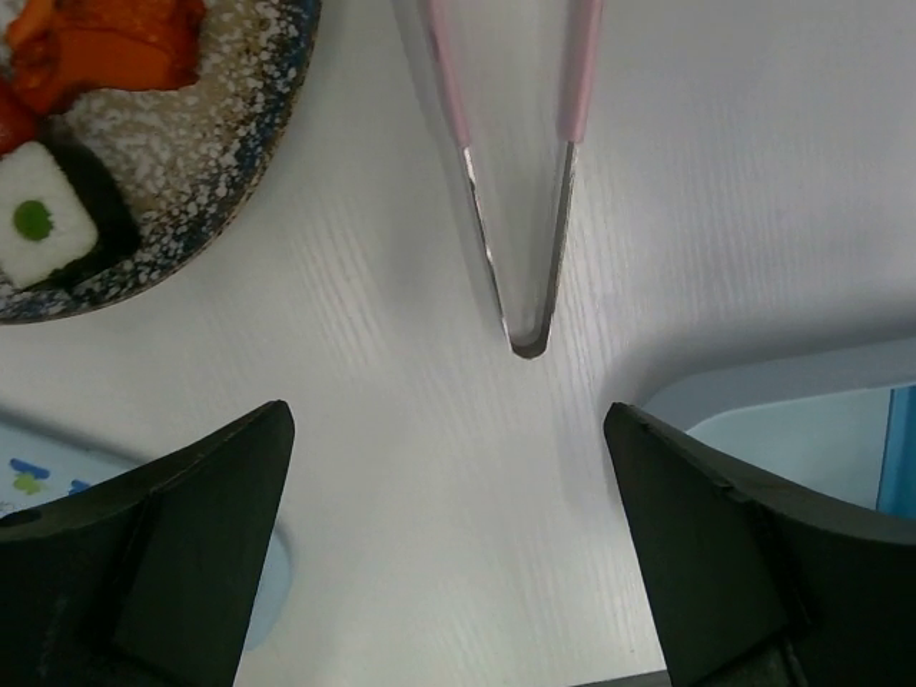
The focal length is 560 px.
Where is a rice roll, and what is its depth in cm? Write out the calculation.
Position in the image: (67, 228)
Edge pixels: (70, 143), (70, 286)
Span in the image = 286 - 143 = 143 px
Real span: about 5.0 cm
Depth = focal length * real span / span in the image = 560 * 5.0 / 143 = 19.6 cm
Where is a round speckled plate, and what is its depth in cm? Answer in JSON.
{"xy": [186, 153], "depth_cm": 20.1}
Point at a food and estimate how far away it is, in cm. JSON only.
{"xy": [75, 46], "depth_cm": 16.5}
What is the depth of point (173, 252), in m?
0.20
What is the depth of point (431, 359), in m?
0.24
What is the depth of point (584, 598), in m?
0.28
